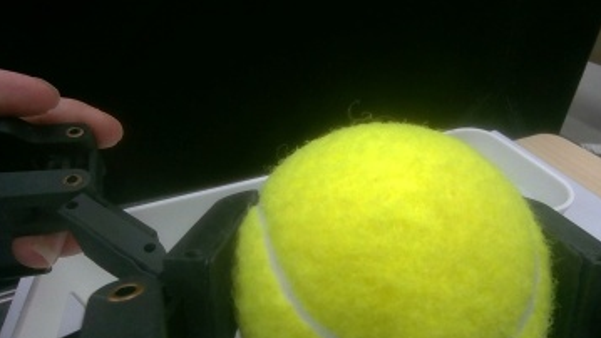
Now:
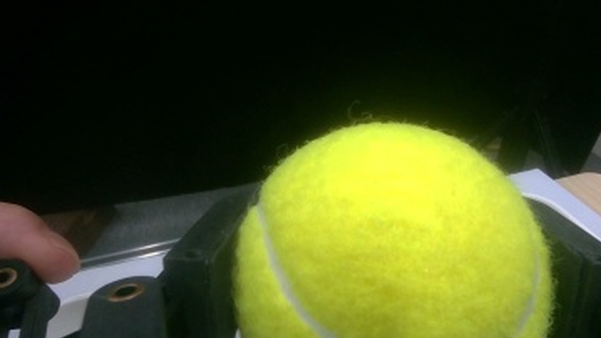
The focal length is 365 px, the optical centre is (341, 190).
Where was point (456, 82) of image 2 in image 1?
[428, 72]
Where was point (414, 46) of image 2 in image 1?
[386, 38]
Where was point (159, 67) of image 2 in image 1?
[142, 67]
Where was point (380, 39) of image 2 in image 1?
[354, 32]
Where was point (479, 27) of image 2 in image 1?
[447, 18]
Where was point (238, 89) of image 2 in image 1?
[220, 85]
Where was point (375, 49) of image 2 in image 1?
[349, 42]
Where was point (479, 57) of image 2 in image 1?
[449, 47]
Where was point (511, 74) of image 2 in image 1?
[480, 62]
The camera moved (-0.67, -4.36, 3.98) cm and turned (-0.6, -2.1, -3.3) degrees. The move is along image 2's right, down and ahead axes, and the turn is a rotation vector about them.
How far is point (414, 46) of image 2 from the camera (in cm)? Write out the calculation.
In image 1: (386, 38)
Lens distortion: small
Corrected for the turn = (386, 38) rotated by (0.6, 2.1, 3.3) degrees = (409, 36)
Disparity in y = 36 - 46 = -10 px
Pixels from centre = 36 - 190 = -154 px
Depth = (focal length × move down - pixels from centre × move ahead) / disparity = (365 × (-4.36) - (-154) × 3.98) / (-10) = (-1591.4 - (-612.92)) / (-10) = -978.48 / (-10) = 97.8 cm
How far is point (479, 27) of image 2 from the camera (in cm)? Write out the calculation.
In image 1: (447, 18)
Lens distortion: small
Corrected for the turn = (447, 18) rotated by (0.6, 2.1, 3.3) degrees = (472, 18)
Disparity in y = 18 - 27 = -9 px, too small to triangulate
Depth ≈ 100.5 cm
